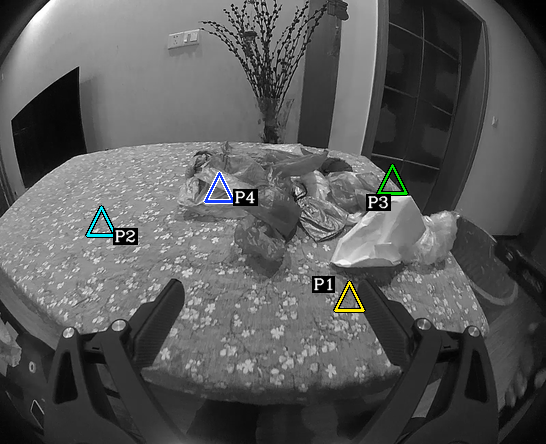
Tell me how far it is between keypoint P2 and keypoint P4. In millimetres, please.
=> 201 millimeters
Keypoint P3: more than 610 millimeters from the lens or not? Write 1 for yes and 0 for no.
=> 1
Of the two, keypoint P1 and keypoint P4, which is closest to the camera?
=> keypoint P1
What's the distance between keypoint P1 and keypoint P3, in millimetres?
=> 1580 millimeters
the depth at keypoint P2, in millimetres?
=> 249 millimeters
